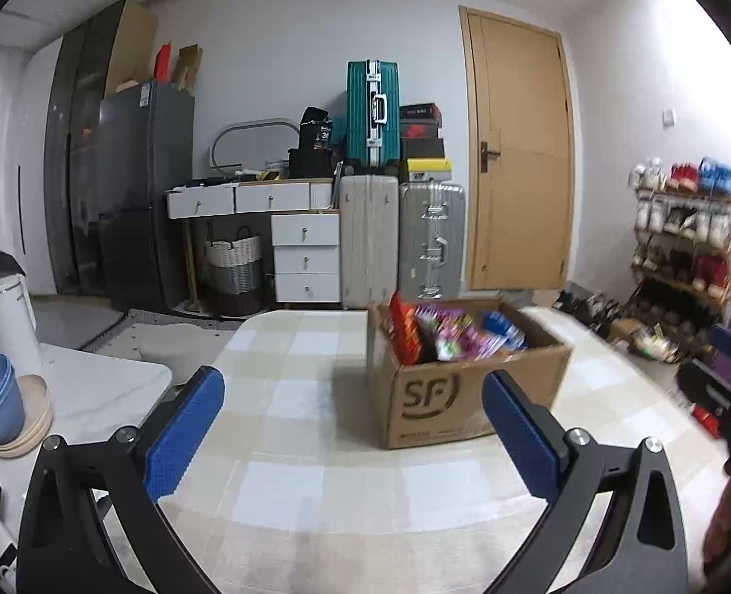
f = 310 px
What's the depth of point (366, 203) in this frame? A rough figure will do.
1.7 m.
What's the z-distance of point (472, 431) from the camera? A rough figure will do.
0.4 m.
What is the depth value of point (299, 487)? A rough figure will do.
0.3 m.
